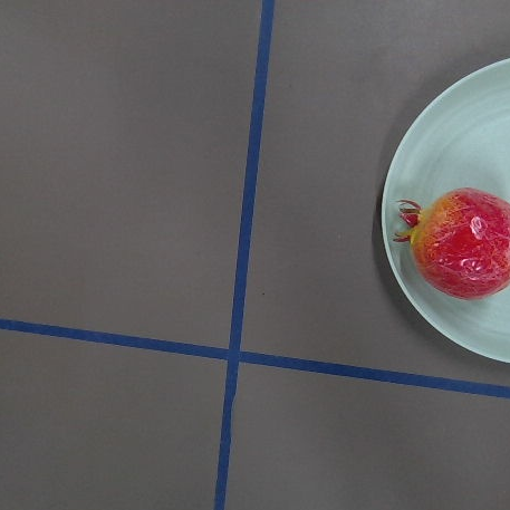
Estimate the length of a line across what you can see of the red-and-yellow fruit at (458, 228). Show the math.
Physical span ≈ 7.7 cm
Opposite edges: (451, 191), (472, 298)
Apparent span = sqrt((472 - 451)^2 + (298 - 191)^2) = 109 px
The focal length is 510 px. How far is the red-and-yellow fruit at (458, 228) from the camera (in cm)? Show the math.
Distance from the camera = focal length * physical span / apparent span = 510 * 7.7 / 109 = 36.0 cm
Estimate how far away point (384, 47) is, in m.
0.409
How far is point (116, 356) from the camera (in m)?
0.470
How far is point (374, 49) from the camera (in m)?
0.410
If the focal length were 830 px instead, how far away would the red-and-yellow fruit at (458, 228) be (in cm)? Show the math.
Distance from the camera = focal length * physical span / apparent span = 830 * 7.7 / 109 = 58.6 cm
